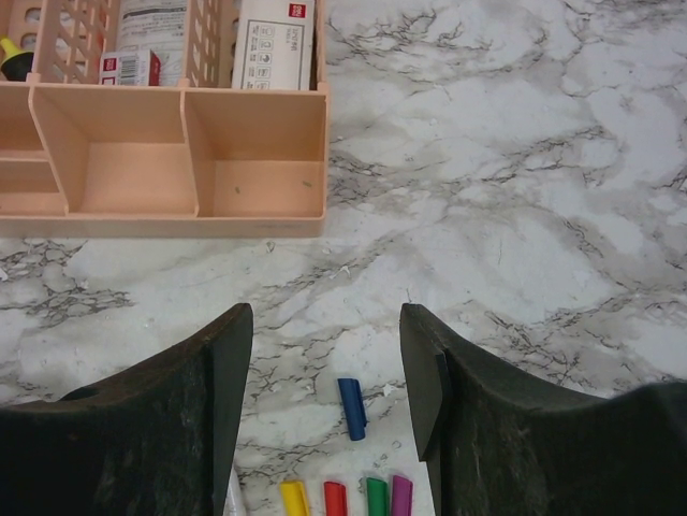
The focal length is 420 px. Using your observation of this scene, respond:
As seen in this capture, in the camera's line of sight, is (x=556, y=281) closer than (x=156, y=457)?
No

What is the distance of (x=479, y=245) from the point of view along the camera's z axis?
0.329m

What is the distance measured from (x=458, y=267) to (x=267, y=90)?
0.185 metres

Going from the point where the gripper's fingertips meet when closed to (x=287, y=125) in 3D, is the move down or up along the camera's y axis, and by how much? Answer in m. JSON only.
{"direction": "up", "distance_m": 0.106}

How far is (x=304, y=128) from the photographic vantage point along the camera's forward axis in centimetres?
28.0

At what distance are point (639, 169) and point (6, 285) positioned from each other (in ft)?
1.642

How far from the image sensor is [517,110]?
1.182ft

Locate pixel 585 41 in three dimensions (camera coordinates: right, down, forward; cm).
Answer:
(22.1, -20.1, 38.5)

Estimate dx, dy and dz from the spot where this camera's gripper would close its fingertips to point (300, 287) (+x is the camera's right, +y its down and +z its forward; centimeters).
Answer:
(-2.6, 0.2, 15.9)

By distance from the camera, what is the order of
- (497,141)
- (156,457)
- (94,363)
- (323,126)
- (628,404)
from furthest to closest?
(497,141), (94,363), (323,126), (156,457), (628,404)

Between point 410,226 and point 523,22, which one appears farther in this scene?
point 523,22

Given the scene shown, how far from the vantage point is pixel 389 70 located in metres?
0.356

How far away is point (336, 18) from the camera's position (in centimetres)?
36.3

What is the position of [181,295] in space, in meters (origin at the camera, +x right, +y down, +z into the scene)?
(-0.116, 0.025, 0.298)

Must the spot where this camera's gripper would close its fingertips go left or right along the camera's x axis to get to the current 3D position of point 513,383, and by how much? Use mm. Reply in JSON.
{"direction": "right", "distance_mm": 38}

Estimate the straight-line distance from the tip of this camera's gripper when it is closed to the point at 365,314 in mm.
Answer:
162

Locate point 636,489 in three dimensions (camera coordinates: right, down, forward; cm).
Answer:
(2.6, 2.0, 3.7)

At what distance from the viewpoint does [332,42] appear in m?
0.357

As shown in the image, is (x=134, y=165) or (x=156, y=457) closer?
(x=156, y=457)

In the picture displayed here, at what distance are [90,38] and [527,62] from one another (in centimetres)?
35.0

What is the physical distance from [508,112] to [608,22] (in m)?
0.149

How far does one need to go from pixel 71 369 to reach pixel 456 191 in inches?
12.05

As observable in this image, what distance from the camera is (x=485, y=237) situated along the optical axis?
0.331 m

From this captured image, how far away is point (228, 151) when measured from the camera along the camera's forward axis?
0.306m

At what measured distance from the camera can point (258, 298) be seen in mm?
303

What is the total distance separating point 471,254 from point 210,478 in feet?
0.876

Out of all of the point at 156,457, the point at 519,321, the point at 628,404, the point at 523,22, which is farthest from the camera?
the point at 523,22
